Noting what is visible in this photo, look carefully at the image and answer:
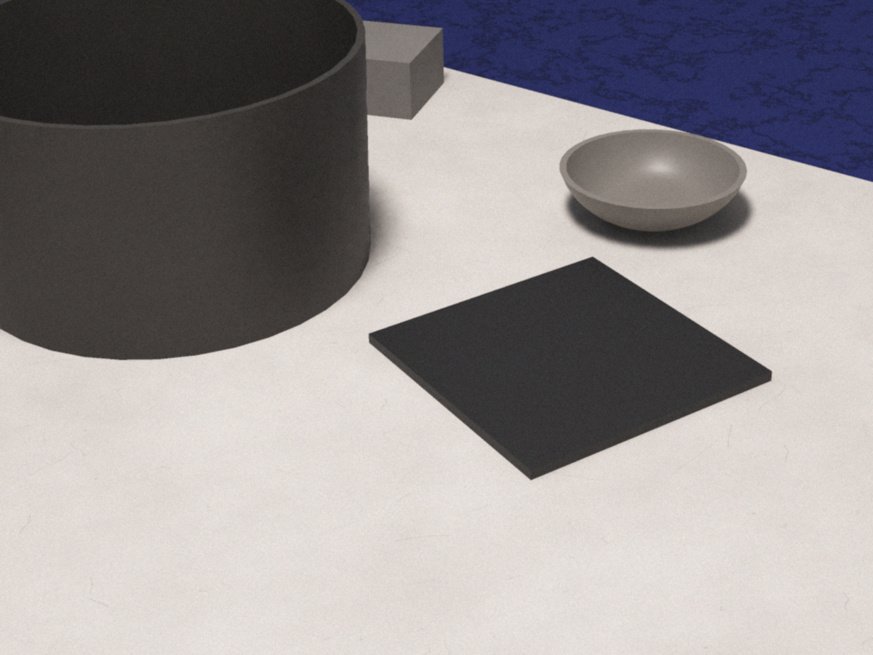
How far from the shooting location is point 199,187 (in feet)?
1.833

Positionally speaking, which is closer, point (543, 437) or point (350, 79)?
point (543, 437)

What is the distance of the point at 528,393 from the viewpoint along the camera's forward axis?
55.8 cm

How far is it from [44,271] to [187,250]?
0.180 feet

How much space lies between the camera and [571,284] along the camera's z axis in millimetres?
624

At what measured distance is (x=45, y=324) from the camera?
0.593m

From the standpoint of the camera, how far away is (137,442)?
54.6 cm

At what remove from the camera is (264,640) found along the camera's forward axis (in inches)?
18.04

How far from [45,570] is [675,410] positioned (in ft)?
0.711

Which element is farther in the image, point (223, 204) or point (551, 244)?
point (551, 244)

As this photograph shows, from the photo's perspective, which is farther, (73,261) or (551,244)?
(551,244)

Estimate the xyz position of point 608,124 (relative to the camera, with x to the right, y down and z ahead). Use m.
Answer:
(0.083, -0.098, 0.766)

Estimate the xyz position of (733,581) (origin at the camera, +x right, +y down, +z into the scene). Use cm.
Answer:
(8.9, 7.6, 47.5)

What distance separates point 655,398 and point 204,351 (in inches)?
6.68

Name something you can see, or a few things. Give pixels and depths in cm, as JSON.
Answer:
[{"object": "tile", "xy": [567, 364], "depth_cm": 57.4}]

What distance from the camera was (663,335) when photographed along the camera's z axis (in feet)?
1.932

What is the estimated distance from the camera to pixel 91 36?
0.688 m

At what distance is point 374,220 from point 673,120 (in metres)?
2.256
